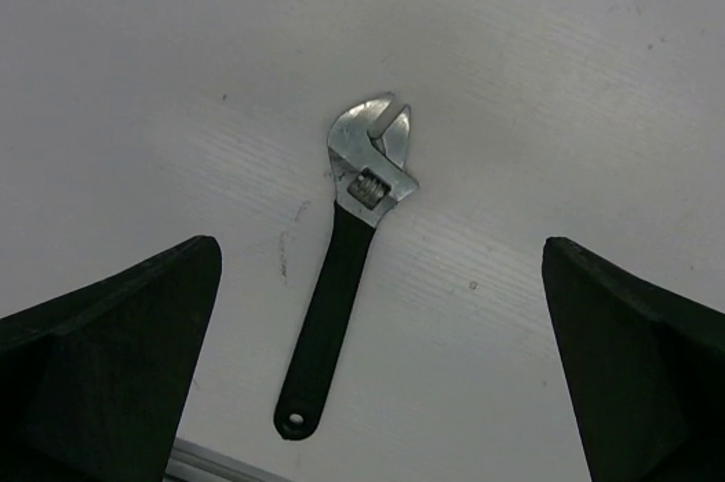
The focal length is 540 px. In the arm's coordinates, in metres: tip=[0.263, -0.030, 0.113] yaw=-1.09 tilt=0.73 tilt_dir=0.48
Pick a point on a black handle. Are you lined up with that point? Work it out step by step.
Black handle: at (349, 265)
Going straight down, the gripper lands at: (388, 188)
Gap right in the image: about -0.020 m
Gap up in the image: about -0.039 m
Image right, in the arm's axes = (cos(yaw), sin(yaw)) = (cos(-1.09), sin(-1.09)) = (0.462, -0.887)
Image up, in the arm's axes = (-sin(yaw), cos(yaw)) = (0.887, 0.462)
Move = gap right * image right + gap up * image up = -0.020 * (0.462, -0.887) + (-0.039) * (0.887, 0.462) = (-0.044, 0.000) m
Goal = tip + move = (0.263, -0.030) + (-0.044, 0.000) = (0.219, -0.030) m
Length of the move = sqrt((-0.044)^2 + 0.000^2) = 0.044 m
Lined up (within 0.02 m)? 0.044 >= 0.02, so no
